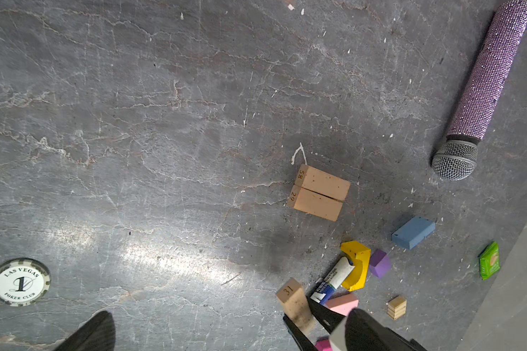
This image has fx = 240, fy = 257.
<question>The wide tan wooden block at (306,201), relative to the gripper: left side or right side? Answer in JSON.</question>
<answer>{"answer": "right"}</answer>
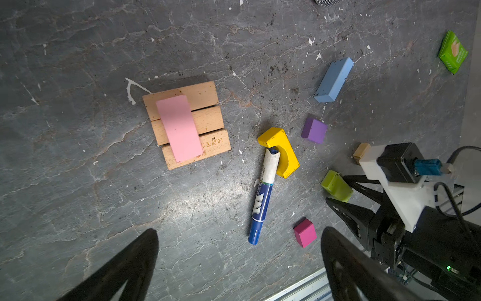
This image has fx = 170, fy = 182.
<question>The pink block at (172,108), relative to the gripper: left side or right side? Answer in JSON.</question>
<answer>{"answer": "left"}</answer>
